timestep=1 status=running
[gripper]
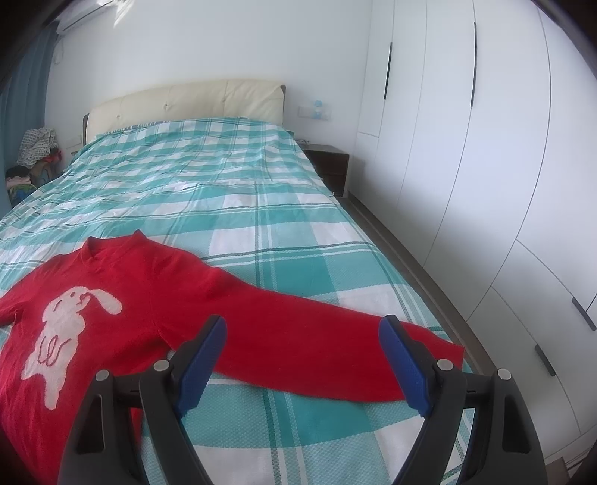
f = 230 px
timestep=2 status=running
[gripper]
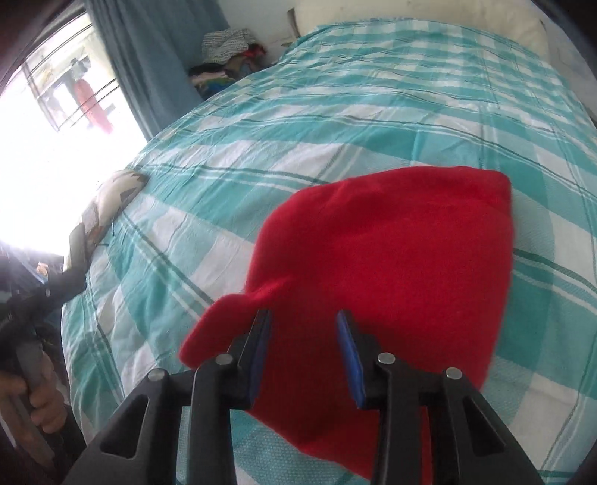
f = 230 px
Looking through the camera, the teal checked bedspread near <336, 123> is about 32.3 cm away.
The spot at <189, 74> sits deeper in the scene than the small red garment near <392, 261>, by 113.9 cm.
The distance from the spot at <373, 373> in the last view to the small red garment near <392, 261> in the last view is 8.7 cm.
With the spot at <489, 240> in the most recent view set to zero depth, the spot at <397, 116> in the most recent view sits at 17.0 cm.
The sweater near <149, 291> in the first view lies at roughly 25.9 cm from the camera.
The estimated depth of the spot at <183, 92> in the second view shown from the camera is 129.0 cm.
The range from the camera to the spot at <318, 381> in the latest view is 11.5 cm.
